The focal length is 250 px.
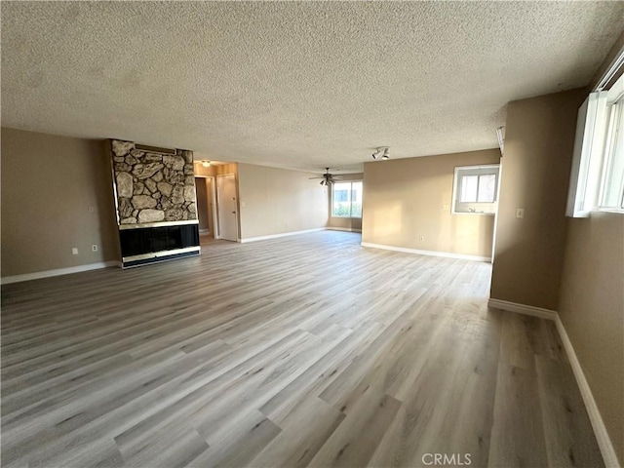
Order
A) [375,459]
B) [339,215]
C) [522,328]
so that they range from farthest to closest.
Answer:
[339,215] → [522,328] → [375,459]

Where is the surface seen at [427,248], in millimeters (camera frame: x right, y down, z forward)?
(2915, 357, 6293)

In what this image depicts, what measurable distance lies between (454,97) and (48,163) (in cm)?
640

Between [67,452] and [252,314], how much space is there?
1738 mm

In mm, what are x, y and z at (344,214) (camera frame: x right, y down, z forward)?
(1390, -851, 10617)

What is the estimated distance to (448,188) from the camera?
5.86 m

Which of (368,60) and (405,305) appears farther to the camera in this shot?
(405,305)

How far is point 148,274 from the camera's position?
461 cm

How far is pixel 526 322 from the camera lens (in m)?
2.77

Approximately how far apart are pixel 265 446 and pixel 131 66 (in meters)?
3.02

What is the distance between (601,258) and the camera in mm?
1720

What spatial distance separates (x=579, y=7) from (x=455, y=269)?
13.8 ft

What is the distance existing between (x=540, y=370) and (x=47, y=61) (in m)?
4.71

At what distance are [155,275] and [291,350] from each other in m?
3.55

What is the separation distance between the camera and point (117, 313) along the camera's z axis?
117 inches

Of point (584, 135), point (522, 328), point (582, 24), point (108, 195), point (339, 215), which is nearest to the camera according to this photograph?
point (582, 24)

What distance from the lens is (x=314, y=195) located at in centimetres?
1018

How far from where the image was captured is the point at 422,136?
433 centimetres

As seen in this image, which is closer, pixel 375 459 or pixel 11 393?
pixel 375 459

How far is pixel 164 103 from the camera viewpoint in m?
2.95

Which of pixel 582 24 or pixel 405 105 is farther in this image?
pixel 405 105

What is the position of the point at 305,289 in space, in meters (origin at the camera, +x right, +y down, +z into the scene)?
(-0.10, 0.84, 3.79)

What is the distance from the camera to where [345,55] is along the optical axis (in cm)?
199
